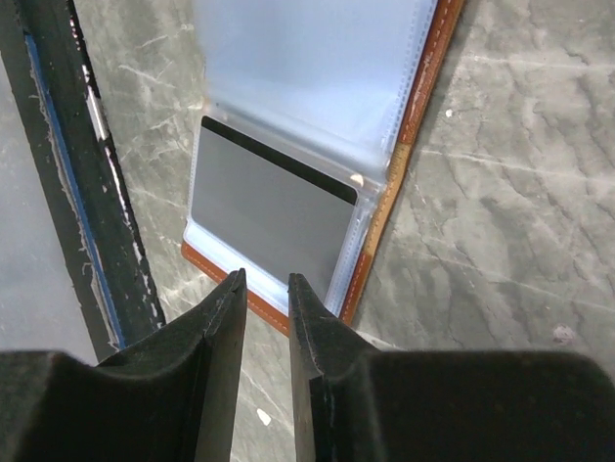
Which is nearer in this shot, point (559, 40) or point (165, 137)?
point (559, 40)

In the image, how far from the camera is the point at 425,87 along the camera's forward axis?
13.3 cm

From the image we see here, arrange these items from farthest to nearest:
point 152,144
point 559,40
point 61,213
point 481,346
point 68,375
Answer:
point 61,213, point 152,144, point 481,346, point 559,40, point 68,375

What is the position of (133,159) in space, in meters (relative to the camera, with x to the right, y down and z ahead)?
(-0.106, -0.044, 0.252)

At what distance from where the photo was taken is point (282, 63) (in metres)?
0.17

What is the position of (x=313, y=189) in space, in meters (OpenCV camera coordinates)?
(0.002, -0.016, 0.167)

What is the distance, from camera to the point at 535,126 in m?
0.12

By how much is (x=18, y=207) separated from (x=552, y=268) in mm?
439

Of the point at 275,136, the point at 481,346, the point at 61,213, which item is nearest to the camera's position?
the point at 481,346

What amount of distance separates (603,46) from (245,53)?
0.405 ft

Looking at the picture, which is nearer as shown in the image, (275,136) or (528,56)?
(528,56)

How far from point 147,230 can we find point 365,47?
181mm

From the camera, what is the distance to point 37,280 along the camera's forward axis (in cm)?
40.6

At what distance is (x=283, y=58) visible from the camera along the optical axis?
16.4 cm

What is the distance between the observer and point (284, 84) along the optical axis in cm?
16.7

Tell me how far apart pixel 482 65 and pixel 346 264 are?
8.1 cm

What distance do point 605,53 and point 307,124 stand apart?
92 millimetres

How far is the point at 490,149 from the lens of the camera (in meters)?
0.13

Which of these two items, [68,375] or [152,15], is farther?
[152,15]

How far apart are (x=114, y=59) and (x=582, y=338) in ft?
0.85

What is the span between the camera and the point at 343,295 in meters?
0.17

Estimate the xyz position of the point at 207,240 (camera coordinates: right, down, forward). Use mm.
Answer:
(-52, 5, 217)

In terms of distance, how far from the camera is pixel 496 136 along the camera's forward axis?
0.424 feet
